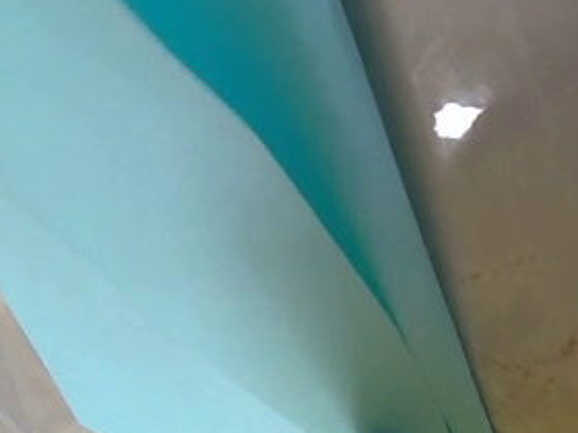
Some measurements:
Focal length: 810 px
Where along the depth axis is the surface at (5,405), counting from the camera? 7.2 inches
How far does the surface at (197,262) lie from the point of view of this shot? 3.7 inches
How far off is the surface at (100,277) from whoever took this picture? 4.4 inches
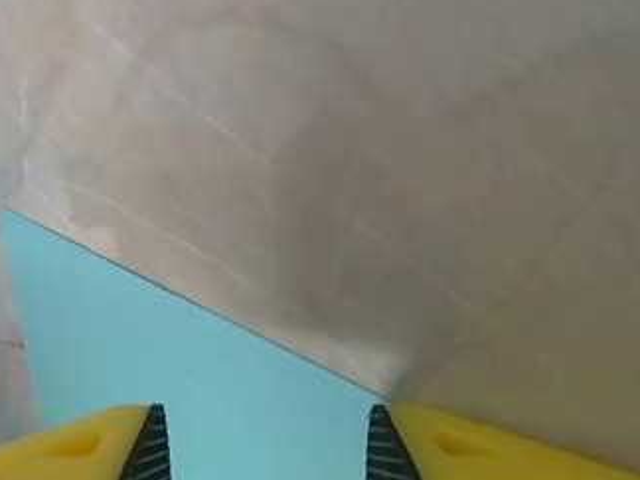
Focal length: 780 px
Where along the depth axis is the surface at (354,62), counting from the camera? 3.1 inches
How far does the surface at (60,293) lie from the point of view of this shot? 5.4 inches
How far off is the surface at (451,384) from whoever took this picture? 3.5 inches
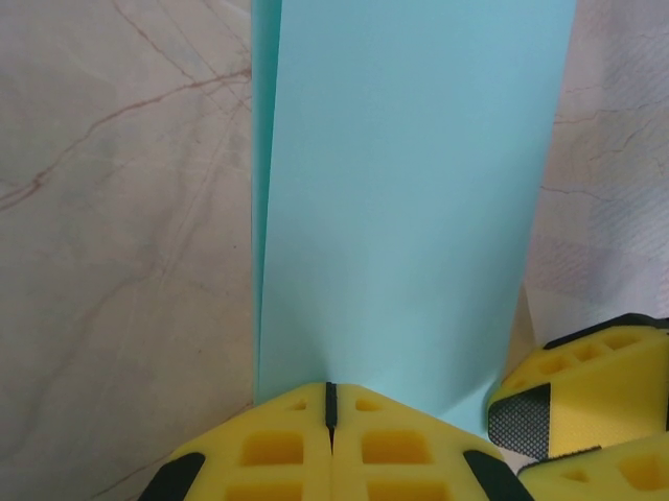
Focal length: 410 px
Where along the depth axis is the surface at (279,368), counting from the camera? 3.4 inches
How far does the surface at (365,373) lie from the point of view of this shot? 4.0 inches
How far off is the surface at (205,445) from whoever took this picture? 2.5 inches
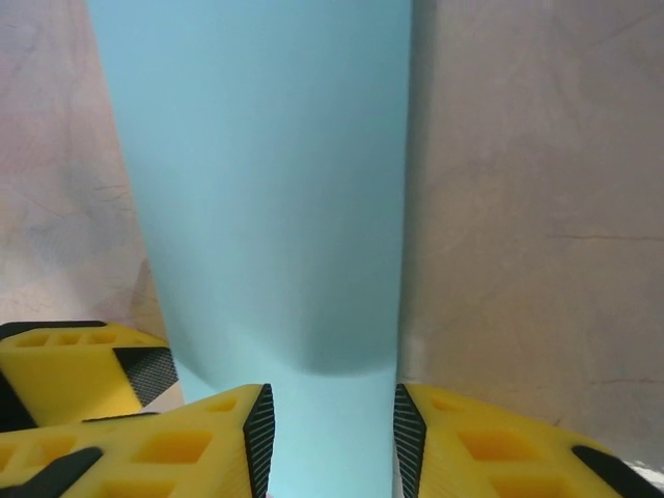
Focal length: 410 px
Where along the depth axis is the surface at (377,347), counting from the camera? 3.9 inches
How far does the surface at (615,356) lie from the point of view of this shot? 2.8 inches
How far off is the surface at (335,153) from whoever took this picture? 3.3 inches
